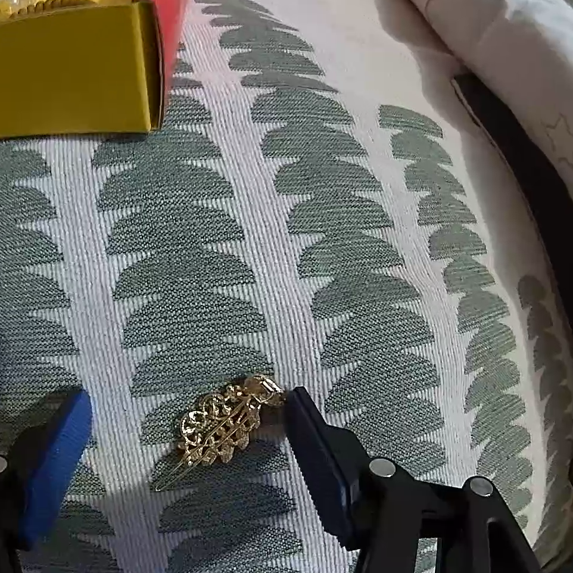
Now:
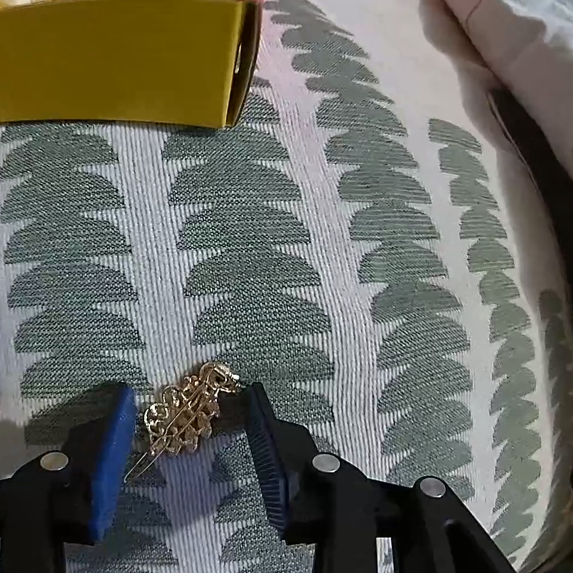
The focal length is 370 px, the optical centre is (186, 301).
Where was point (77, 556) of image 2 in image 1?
[29, 563]
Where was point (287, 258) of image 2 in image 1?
[219, 256]
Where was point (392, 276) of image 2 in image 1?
[338, 269]
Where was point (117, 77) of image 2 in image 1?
[41, 92]
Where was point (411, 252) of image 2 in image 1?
[360, 242]
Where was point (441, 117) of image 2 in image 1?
[394, 103]
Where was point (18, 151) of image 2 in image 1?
out of view
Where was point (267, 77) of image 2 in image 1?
[200, 79]
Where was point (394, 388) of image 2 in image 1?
[344, 386]
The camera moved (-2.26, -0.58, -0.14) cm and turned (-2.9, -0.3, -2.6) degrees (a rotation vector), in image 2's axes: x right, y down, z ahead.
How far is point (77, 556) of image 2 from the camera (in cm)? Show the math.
In image 1: (29, 563)
Lens distortion: too large to triangulate
Depth: about 10.9 cm
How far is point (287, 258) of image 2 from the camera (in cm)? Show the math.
In image 1: (219, 256)
Lens distortion: small
Without the rotation = (219, 256) rotated by (2.9, 0.3, 2.6) degrees = (224, 238)
Parallax in x = 224 - 287 = -63 px
Pixels from centre = 224 - 186 = 38 px
Depth = (focal length * move right - pixels from centre * move ahead) / parallax = (370 * (-2.26) - 38 * (-0.14)) / (-63) = (-836.2 - (-5.32)) / (-63) = -830.88 / (-63) = 13.2 cm
